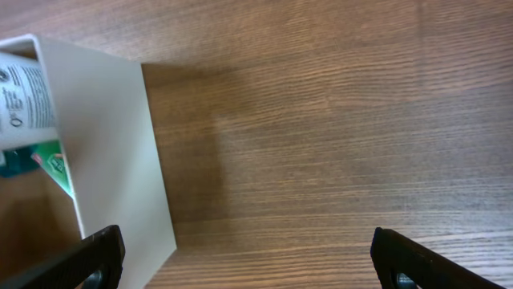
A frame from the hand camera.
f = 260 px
Compute the displacement from the fingertips to the white tube in the end-effector frame.
A. right: 13.1 cm / down: 2.1 cm / forward: 6.8 cm
B. right: 13.1 cm / up: 2.1 cm / forward: 6.8 cm
C. left: 13.1 cm / up: 2.1 cm / forward: 6.8 cm
D. left: 13.1 cm / down: 2.1 cm / forward: 6.8 cm
C
